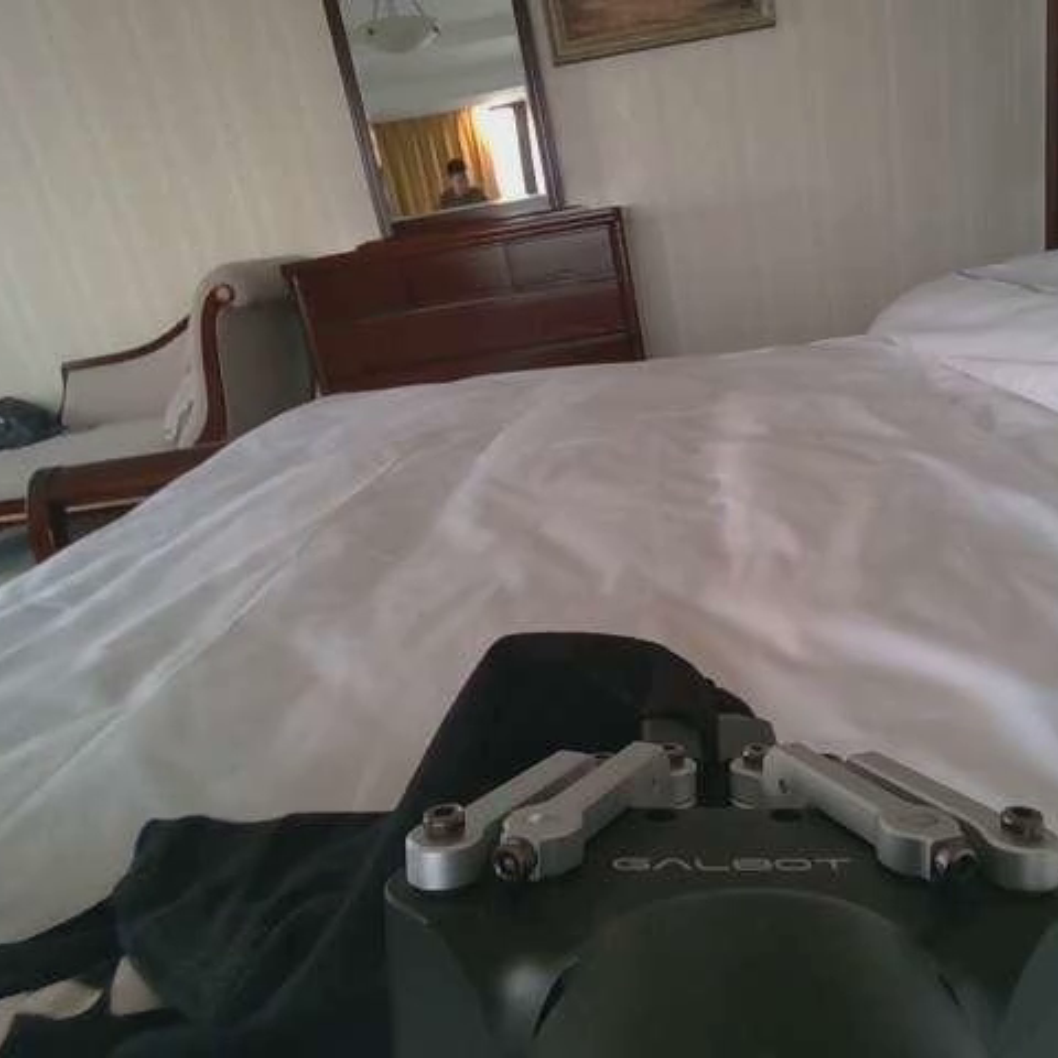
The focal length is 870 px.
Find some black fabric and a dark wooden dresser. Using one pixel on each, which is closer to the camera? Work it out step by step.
Black fabric: pixel (245, 920), depth ~ 33.4 cm
Dark wooden dresser: pixel (516, 292), depth ~ 289.5 cm
Compare the depths: 33.4 < 289.5
Closer: black fabric
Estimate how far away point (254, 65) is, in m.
3.072
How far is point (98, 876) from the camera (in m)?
0.402
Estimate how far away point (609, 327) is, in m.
2.932
